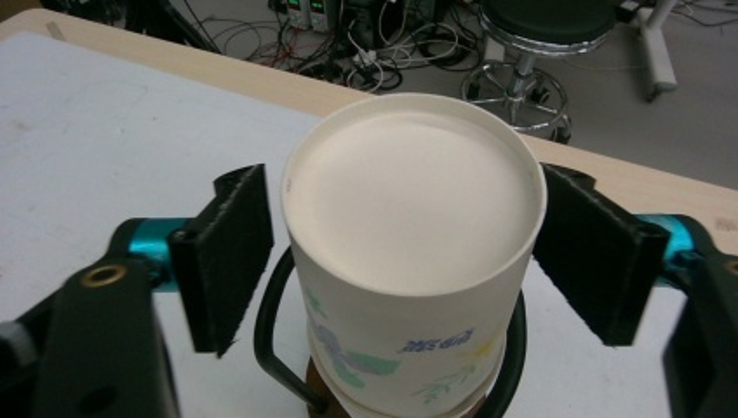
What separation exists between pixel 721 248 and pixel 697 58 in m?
1.673

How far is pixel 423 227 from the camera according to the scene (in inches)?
3.30

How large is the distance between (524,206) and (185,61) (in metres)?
0.498

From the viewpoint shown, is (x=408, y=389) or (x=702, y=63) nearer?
(x=408, y=389)

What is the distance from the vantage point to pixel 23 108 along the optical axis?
0.400 meters

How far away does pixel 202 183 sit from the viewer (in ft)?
1.084

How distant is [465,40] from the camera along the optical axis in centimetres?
162.1

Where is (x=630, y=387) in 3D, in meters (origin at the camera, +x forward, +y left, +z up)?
(0.226, -0.158, -0.108)

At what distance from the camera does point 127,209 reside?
0.317 m

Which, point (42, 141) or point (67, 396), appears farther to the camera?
point (42, 141)

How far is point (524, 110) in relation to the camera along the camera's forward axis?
131.1 centimetres

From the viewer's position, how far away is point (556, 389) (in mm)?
227

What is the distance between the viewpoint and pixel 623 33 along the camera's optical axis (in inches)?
62.04

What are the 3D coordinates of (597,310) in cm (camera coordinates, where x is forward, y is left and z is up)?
(8.2, -5.0, -2.2)

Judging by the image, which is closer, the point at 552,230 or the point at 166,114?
the point at 552,230

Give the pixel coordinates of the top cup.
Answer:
(409, 201)

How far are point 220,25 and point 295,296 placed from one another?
6.244 feet

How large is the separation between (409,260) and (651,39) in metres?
1.833
